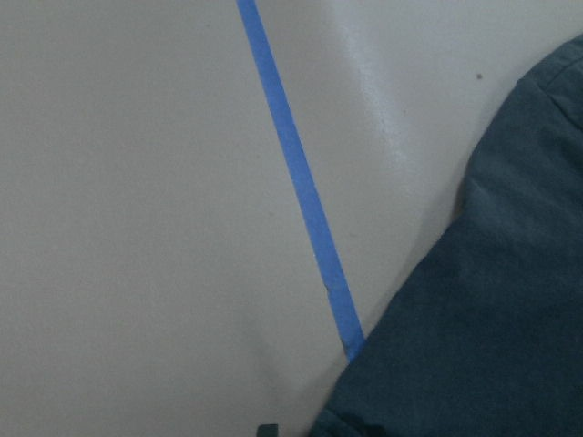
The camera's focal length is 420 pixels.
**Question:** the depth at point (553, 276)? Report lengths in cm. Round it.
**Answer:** 20 centimetres from the camera.

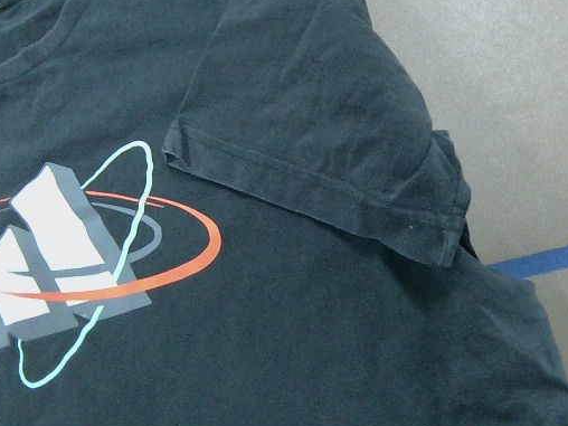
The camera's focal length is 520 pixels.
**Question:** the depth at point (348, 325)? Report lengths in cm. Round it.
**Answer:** 26 centimetres from the camera.

